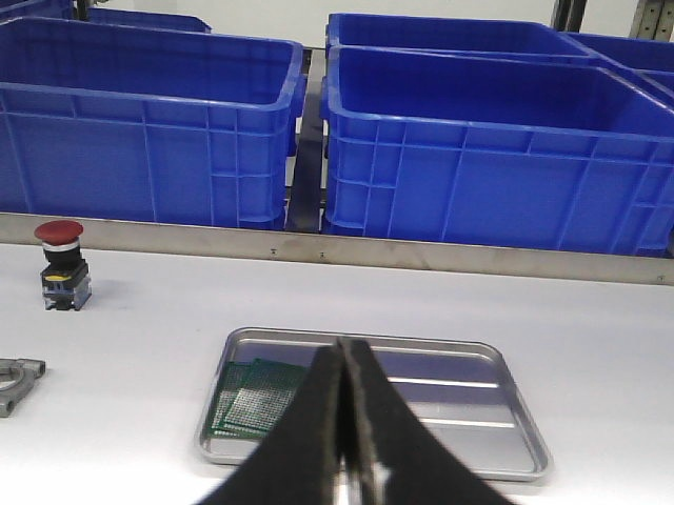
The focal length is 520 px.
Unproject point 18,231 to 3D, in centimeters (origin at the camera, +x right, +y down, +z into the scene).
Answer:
(-35.6, -1.0, 59.2)

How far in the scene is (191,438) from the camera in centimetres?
35.6

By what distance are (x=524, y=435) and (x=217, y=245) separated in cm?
37.9

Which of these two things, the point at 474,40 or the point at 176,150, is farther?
the point at 474,40

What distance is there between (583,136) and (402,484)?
21.38 inches

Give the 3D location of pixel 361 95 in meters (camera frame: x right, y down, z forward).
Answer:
(0.045, -0.233, 0.834)

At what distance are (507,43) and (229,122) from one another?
782 millimetres

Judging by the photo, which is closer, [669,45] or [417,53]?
[417,53]

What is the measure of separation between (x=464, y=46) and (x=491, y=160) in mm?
642

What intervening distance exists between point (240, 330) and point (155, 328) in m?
0.078

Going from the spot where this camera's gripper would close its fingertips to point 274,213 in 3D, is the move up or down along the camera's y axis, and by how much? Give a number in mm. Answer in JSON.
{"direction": "up", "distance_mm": 64}

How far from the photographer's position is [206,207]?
1.938 ft

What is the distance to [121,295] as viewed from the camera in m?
0.513

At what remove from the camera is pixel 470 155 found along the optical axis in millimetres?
549

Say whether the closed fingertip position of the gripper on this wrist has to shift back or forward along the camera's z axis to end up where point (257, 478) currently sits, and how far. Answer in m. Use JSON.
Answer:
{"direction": "back", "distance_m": 0.049}

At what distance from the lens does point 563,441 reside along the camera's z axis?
0.380 metres

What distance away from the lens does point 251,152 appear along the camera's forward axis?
21.83 inches

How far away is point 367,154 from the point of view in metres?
0.555

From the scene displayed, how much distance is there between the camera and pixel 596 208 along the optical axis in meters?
0.581

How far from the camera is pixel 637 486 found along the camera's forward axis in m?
0.347

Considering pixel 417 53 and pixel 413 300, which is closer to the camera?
pixel 413 300

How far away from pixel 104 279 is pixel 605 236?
0.553 metres

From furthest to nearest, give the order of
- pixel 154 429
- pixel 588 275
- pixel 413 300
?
1. pixel 588 275
2. pixel 413 300
3. pixel 154 429

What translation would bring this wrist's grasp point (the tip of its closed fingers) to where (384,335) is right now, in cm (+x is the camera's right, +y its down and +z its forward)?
(4.5, 5.7, 36.9)

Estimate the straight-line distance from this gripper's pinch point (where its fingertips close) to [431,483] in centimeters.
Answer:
5.3

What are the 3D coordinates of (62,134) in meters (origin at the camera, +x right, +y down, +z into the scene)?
(-0.282, -0.111, 0.544)

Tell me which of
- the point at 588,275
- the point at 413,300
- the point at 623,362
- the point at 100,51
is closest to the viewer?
the point at 623,362
